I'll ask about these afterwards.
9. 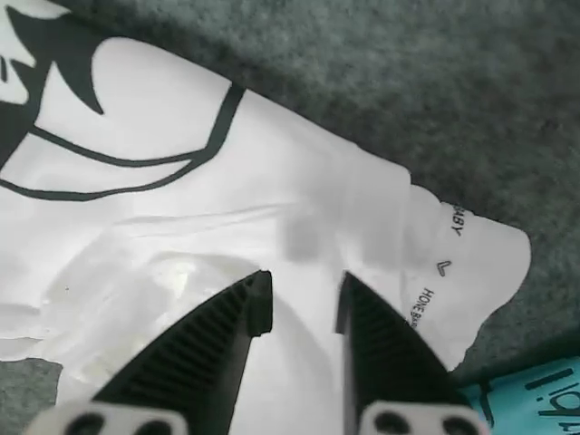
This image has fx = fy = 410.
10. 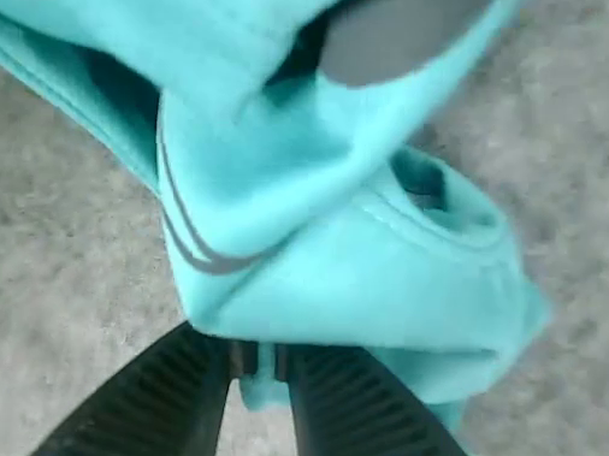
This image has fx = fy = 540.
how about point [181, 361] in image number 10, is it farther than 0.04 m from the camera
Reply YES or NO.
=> YES
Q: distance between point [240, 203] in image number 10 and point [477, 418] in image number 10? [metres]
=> 0.129 m
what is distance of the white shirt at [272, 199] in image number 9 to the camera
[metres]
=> 0.126 m
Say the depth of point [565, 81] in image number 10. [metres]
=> 0.140 m
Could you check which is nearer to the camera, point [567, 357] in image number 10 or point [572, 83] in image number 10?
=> Point [572, 83] in image number 10
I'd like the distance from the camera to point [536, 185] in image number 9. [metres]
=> 0.145 m
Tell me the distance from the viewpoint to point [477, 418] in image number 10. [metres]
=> 0.177 m
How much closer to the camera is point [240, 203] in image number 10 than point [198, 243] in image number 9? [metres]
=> 0.046 m
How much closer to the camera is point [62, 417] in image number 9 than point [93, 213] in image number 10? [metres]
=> 0.076 m
